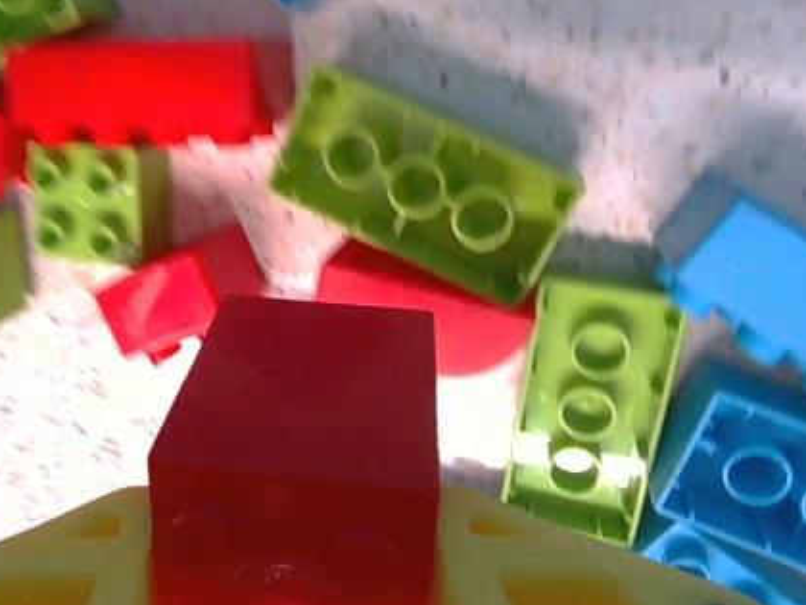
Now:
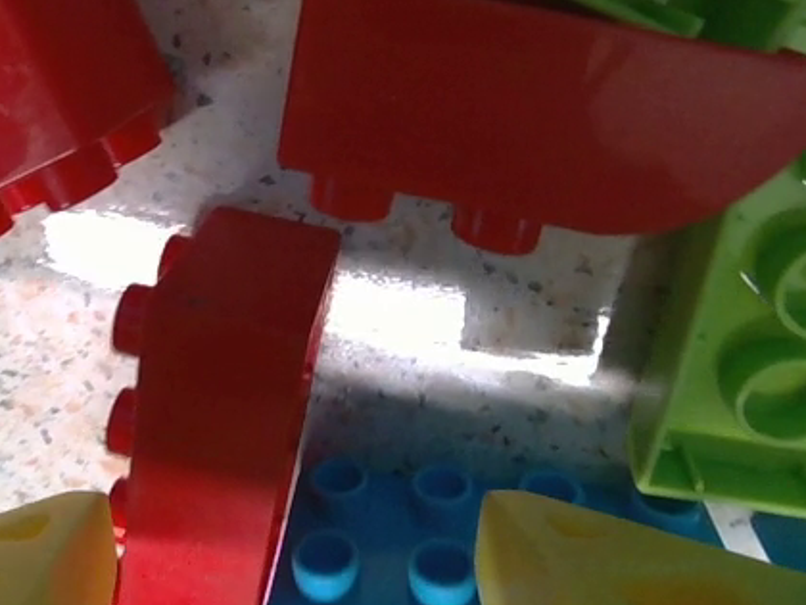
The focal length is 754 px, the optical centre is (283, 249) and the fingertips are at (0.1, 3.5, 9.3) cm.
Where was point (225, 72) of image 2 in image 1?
[291, 277]
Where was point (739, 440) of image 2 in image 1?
[549, 493]
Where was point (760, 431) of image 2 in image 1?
[560, 487]
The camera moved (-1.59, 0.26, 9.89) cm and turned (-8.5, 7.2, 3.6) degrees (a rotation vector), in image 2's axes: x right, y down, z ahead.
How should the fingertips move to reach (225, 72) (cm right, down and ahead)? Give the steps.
Match in image 1: (291, 277)
Lens distortion: small
Corrected for the turn = (291, 277) rotated by (8.5, -7.2, -3.6) degrees = (194, 167)
Shift in y = 167 − 72 = 95 px
Pixels from centre = 167 − 249 = -82 px
Depth = (focal length × move down − pixels from centre × move ahead) / shift = (754 × 0.26 − (-82) × 9.89) / 95 = (196.04 − (-810.98)) / 95 = 1007.02 / 95 = 10.6 cm
Right of the camera = (x − centre x) × depth / focal length = (225 − 283) × 10.6 / 754 = -0.8 cm
Down from the camera = (y − centre y) × depth / focal length = (72 − 249) × 10.6 / 754 = -2.5 cm
Offset = (right, down, depth) − fingertips = (-0.8, -2.5, 10.6) − (0.1, 3.5, 9.3) = (-0.9, -6.0, 1.3) cm
Is that point where the fingertips would close? no
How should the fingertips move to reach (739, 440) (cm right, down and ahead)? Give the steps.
Match in image 1: (549, 493)
Lens distortion: small
Corrected for the turn = (549, 493) rotated by (8.5, -7.2, -3.6) degrees = (450, 355)
Shift in x = 450 − 739 = -289 px
Pixels from centre = 450 − 283 = 167 px
Depth = (focal length × move right − pixels from centre × move ahead) / shift = (754 × (-1.59) − 167 × 9.89) / (-289) = (-1198.86 − 1651.63) / (-289) = -2850.49 / (-289) = 9.9 cm
Right of the camera = (x − centre x) × depth / focal length = (739 − 283) × 9.9 / 754 = 6.0 cm
Down from the camera = (y − centre y) × depth / focal length = (440 − 249) × 9.9 / 754 = 2.5 cm
Offset = (right, down, depth) − fingertips = (6.0, 2.5, 9.9) − (0.1, 3.5, 9.3) = (5.9, -1.0, 0.6) cm
Is that point where the fingertips would close? no
